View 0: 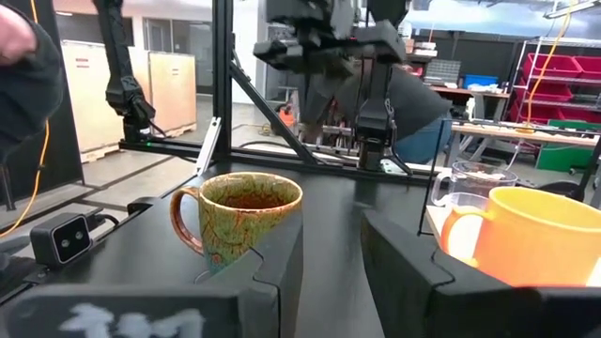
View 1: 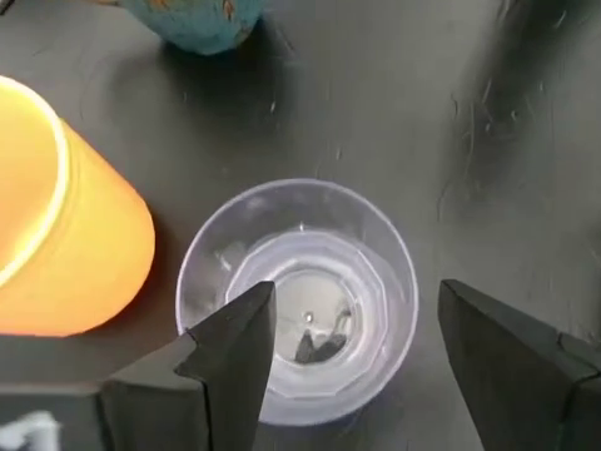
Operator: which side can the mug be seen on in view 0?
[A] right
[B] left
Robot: A
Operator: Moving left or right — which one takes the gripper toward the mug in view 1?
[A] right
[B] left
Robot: B
